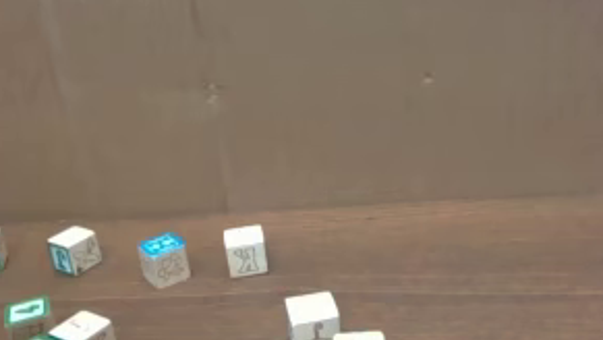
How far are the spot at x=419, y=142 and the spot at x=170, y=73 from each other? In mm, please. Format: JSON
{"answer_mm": 234}
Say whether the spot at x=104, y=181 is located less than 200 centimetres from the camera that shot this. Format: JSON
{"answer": true}
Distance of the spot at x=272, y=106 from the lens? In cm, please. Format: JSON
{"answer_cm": 61.9}
